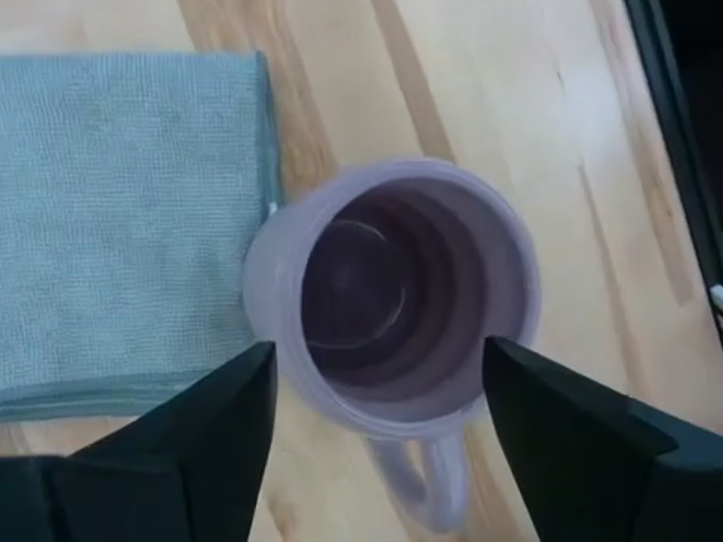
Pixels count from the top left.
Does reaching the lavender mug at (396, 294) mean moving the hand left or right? right
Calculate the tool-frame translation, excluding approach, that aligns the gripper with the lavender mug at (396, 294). right by 1.9 cm; down by 3.0 cm
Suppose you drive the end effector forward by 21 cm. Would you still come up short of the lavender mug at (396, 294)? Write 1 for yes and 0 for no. 0
